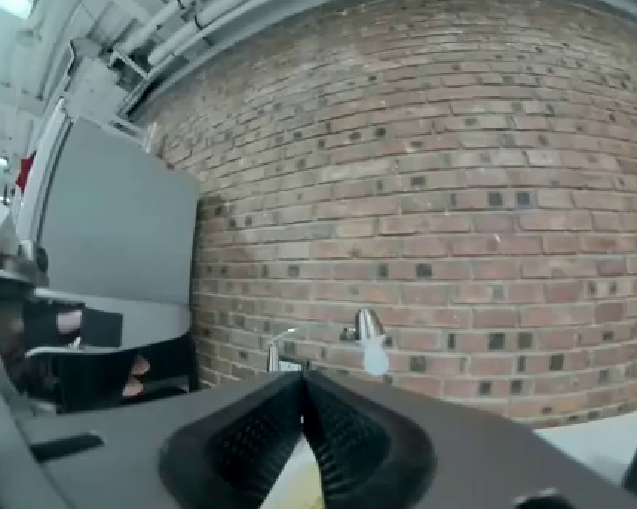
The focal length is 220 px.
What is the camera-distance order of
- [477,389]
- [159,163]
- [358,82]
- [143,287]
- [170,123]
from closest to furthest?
[477,389], [143,287], [159,163], [358,82], [170,123]

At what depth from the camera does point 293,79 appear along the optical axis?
773mm

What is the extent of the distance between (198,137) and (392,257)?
104.8 cm

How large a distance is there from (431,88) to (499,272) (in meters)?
0.568

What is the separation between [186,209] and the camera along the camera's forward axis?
0.708m

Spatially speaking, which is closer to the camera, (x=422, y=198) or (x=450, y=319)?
(x=450, y=319)

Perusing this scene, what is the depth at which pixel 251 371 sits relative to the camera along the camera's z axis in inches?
25.80

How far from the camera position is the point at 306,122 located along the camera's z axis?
714 mm

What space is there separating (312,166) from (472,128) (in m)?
0.482

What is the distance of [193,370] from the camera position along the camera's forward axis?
0.624 metres

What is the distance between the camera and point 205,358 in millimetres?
735

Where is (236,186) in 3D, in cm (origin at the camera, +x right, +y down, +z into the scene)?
(-30.3, -25.8, 78.9)

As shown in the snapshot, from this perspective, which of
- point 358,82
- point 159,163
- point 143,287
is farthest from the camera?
point 358,82

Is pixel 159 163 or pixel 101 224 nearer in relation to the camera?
pixel 101 224

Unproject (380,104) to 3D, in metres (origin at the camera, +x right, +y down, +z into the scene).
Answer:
(0.199, -0.469, 0.623)

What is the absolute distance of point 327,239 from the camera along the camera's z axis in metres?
0.627

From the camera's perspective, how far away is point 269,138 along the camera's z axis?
764 millimetres

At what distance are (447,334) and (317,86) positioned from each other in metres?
0.899

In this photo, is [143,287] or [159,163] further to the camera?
[159,163]

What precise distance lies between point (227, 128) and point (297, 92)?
34.3 cm

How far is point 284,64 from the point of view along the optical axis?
809mm

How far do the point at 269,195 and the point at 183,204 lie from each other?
0.307m

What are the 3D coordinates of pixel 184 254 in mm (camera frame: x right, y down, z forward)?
(-459, -2, 697)
